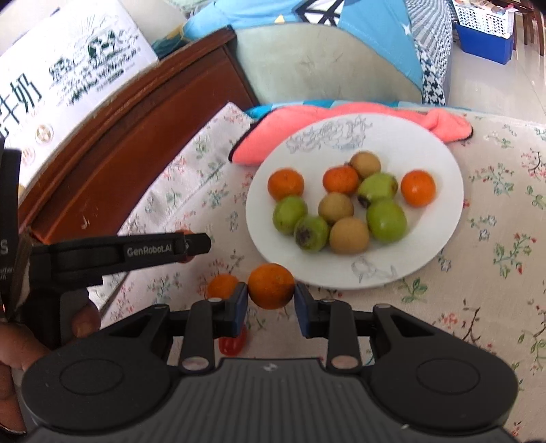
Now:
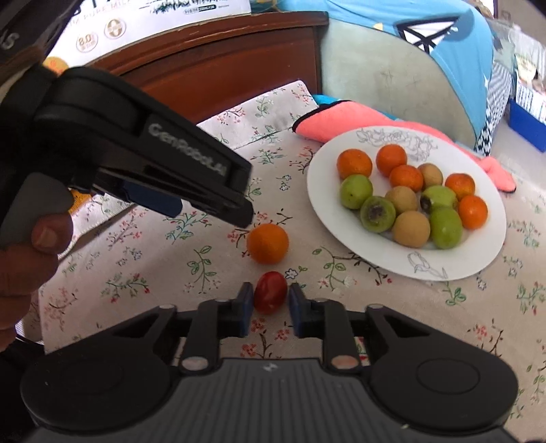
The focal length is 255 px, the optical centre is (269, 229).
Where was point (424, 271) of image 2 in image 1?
[370, 277]
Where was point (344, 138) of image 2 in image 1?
[275, 155]
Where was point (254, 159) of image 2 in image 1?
[204, 206]
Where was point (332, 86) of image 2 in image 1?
[263, 92]
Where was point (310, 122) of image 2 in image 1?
[242, 149]
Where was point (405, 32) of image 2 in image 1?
[306, 15]
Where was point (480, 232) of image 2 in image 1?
[433, 206]
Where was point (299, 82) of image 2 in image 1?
[229, 104]
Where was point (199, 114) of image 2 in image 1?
[147, 177]
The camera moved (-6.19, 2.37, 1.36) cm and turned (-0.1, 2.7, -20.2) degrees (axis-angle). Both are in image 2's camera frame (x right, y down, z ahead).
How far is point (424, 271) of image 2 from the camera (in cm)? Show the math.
Match in image 1: (370, 277)
Lens distortion: too large to triangulate
Depth ≈ 15.3 cm
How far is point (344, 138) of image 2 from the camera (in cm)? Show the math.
Match in image 1: (275, 155)
Lens distortion: too large to triangulate
Depth ≈ 26.4 cm
